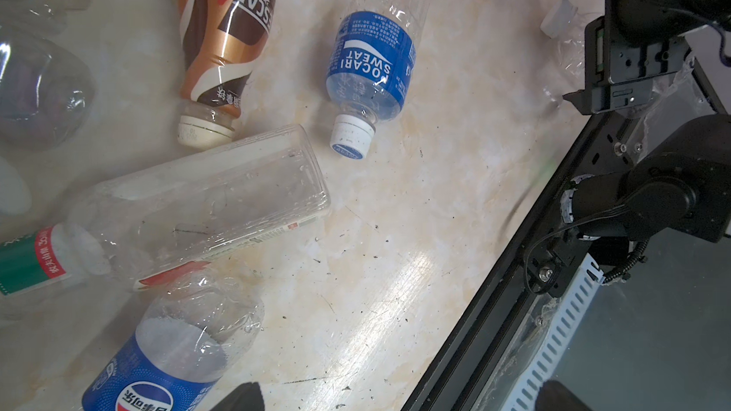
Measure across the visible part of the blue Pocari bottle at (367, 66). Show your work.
True size ≈ 6.0 cm
Opposite edges: (331, 57), (411, 77)
Apparent size = sqrt((411 - 331)^2 + (77 - 57)^2) = 82 px
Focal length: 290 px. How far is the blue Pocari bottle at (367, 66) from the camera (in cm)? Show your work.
Depth = focal length * true size / apparent size = 290 * 6.0 / 82 = 21.2 cm
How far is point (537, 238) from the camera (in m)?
0.314
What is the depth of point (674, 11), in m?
0.190
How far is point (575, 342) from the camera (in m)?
0.340
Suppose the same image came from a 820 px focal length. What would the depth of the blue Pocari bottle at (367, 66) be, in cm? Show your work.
Depth = focal length * true size / apparent size = 820 * 6.0 / 82 = 60.0 cm
